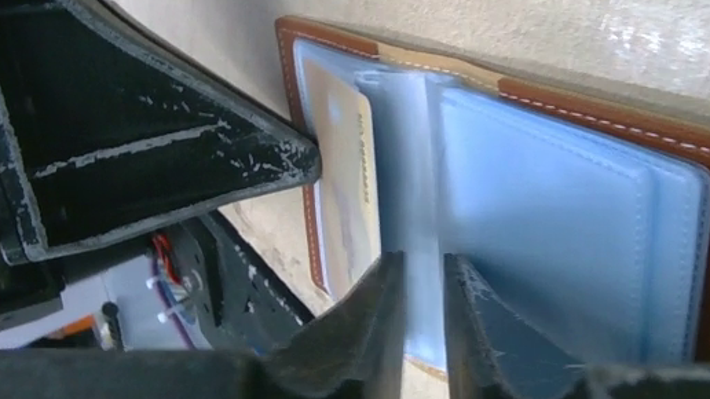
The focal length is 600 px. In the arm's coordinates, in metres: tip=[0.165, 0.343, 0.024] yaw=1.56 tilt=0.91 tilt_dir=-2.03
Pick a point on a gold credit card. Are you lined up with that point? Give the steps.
Gold credit card: at (340, 106)
Where the gripper would land if it went straight down: (473, 246)
Offset right in the picture ≈ -0.043 m
Offset up in the picture ≈ 0.030 m
Picture right, in the arm's axes = (cos(yaw), sin(yaw)) = (cos(1.56), sin(1.56)) = (0.011, 1.000)
Picture up, in the arm's axes = (-sin(yaw), cos(yaw)) = (-1.000, 0.011)
Move = offset right × picture right + offset up × picture up = -0.043 × (0.011, 1.000) + 0.030 × (-1.000, 0.011) = (-0.030, -0.043) m
New position = tip + move = (0.165, 0.343) + (-0.030, -0.043) = (0.135, 0.300) m
Distance to move = √((-0.030)² + (-0.043)²) = 0.052 m
Lined up (within 0.02 m)? 0.052 ≥ 0.02, so no
